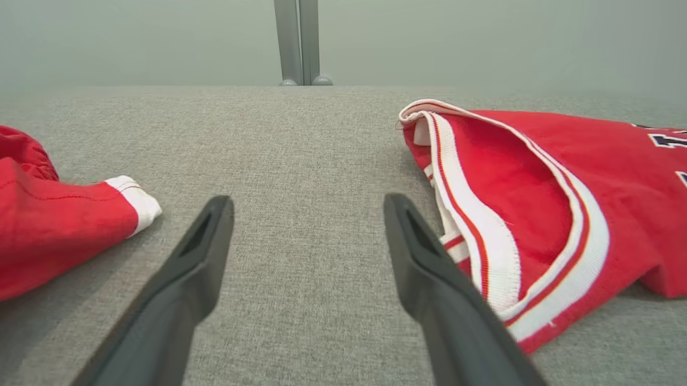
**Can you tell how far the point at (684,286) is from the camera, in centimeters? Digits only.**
19

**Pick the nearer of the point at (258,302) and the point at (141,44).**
point at (258,302)

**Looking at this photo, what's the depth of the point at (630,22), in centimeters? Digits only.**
57

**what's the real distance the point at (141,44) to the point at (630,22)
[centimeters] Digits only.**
74

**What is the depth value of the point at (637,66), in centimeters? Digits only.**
61

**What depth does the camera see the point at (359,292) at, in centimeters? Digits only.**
18

